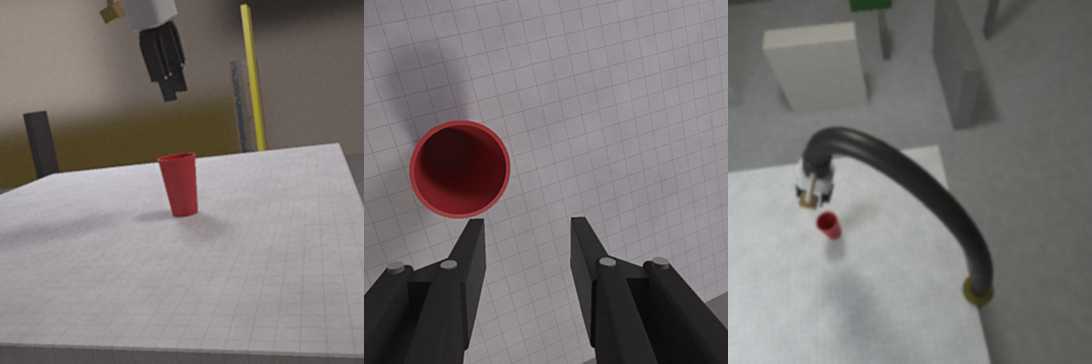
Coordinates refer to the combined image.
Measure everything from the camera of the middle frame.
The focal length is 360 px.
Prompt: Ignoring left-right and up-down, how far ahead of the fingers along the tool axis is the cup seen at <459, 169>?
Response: Looks like 0.186 m.

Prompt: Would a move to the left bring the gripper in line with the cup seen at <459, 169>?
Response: yes

